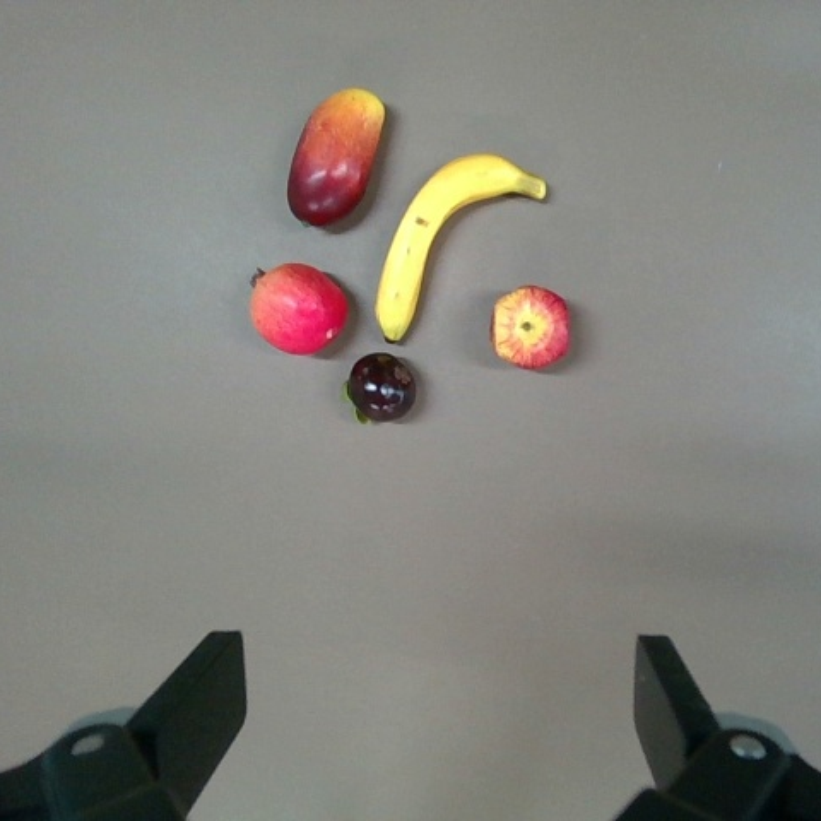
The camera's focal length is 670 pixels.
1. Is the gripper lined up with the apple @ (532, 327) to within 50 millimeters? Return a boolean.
False
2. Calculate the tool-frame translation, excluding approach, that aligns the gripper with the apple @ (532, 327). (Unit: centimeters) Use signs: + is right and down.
(5, -10)
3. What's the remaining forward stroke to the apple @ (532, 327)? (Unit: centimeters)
38
